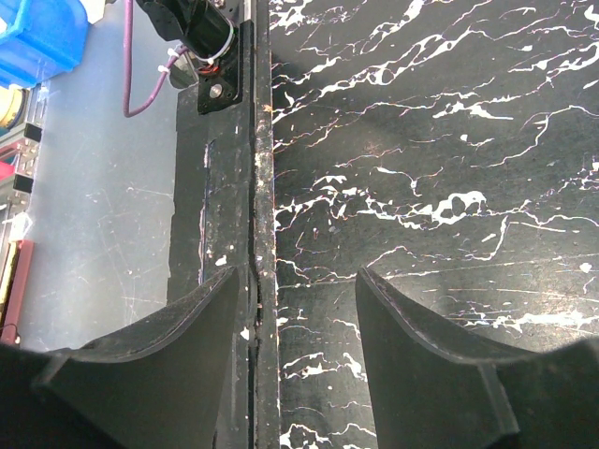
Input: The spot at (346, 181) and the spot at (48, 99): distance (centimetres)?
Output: 70.7 cm
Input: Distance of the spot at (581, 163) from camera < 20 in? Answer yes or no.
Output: yes
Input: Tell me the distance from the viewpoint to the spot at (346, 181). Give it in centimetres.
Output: 36.3 cm
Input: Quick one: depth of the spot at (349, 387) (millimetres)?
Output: 315 mm
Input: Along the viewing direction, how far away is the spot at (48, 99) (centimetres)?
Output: 73.8 cm
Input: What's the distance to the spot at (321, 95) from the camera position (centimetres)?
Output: 40.4 cm
